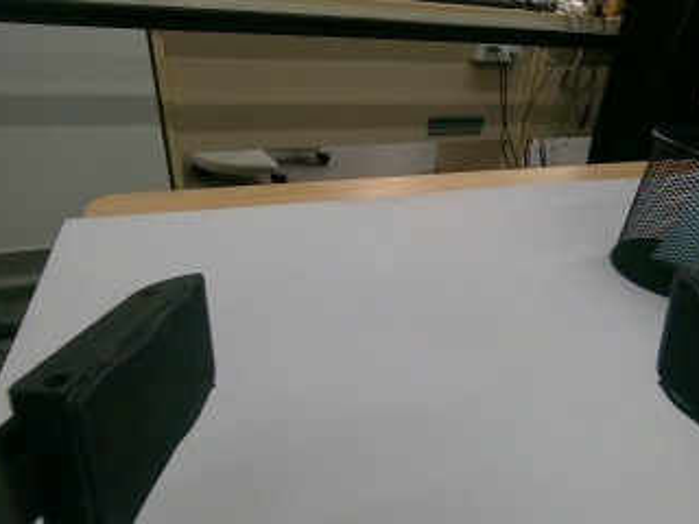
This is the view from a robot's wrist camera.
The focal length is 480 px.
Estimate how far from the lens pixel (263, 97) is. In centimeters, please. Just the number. 135.9
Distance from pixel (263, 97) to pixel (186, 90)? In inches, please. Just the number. 7.9
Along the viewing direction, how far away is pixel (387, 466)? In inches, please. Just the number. 7.7
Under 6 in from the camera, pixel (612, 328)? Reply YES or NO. NO.
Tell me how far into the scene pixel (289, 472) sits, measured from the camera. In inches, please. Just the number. 7.5
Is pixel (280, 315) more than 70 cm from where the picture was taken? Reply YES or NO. NO.
